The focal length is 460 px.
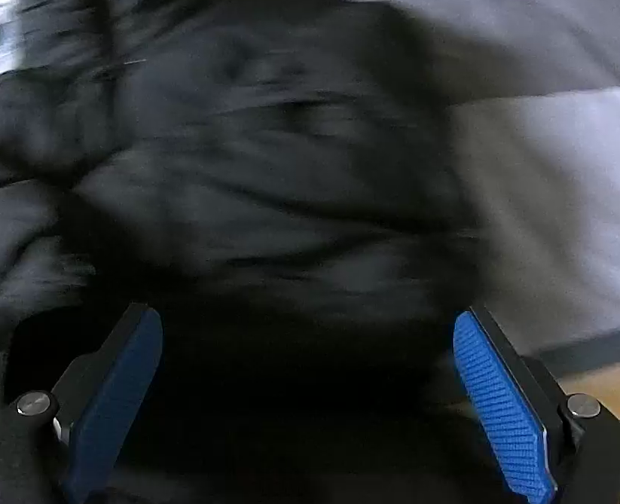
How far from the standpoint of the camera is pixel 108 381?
0.084m

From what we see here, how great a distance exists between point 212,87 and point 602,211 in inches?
11.16

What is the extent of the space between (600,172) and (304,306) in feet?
0.746

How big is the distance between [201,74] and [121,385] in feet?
0.870

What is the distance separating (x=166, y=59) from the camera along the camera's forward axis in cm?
31.6

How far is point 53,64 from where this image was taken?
0.356 m

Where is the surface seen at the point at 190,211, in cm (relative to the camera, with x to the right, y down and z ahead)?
(-6.0, -2.0, 22.8)

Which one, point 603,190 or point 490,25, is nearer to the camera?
point 603,190

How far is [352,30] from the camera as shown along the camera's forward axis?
261 millimetres

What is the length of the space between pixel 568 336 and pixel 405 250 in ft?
0.434

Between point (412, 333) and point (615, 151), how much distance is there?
21.3cm

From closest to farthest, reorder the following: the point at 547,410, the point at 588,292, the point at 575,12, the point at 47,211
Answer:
the point at 547,410 → the point at 47,211 → the point at 588,292 → the point at 575,12

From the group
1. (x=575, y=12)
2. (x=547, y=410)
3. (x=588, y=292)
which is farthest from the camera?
(x=575, y=12)

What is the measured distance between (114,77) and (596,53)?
394mm

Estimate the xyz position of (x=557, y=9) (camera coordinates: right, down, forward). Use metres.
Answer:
(0.218, -0.202, 0.319)

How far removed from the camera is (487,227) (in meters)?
0.285

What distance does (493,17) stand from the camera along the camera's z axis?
329 mm

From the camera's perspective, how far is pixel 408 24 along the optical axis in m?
0.280

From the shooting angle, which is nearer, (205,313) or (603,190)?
(205,313)

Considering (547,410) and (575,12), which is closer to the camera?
(547,410)

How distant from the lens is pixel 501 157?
297mm

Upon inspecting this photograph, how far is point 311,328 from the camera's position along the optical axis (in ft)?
0.704

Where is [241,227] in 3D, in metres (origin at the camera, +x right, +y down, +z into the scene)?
(-0.033, -0.011, 0.225)
